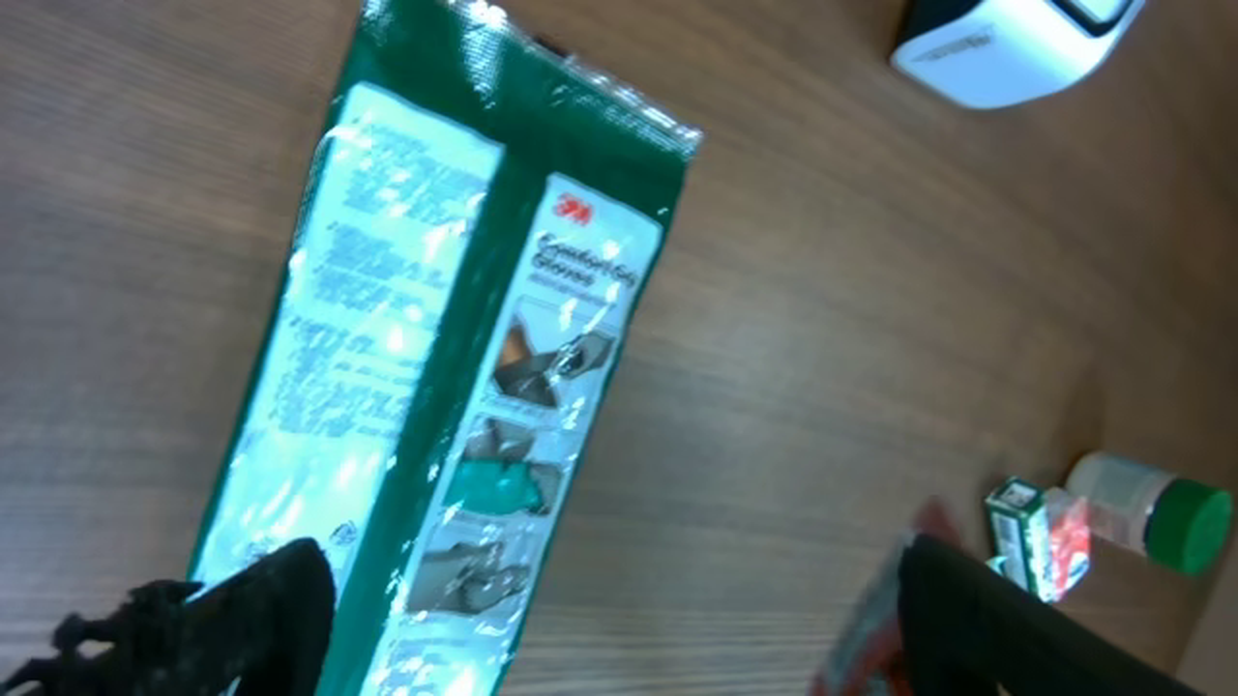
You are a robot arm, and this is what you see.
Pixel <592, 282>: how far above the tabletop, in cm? Its height is 1.7 cm.
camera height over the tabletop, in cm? It's 24.1 cm up.
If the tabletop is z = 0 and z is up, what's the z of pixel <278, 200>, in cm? It's 0.0 cm up.
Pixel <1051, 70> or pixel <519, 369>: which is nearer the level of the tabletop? It's pixel <519, 369>.
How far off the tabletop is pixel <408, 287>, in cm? It's 1.5 cm up.
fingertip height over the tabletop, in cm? I'd estimate 16.6 cm.
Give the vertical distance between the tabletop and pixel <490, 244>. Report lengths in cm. It's 1.8 cm up.
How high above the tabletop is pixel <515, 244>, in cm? Its height is 1.8 cm.
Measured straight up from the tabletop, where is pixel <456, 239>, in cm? It's 1.7 cm up.
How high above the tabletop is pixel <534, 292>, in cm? Its height is 1.8 cm.
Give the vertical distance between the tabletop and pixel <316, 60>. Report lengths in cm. Its height is 0.0 cm.
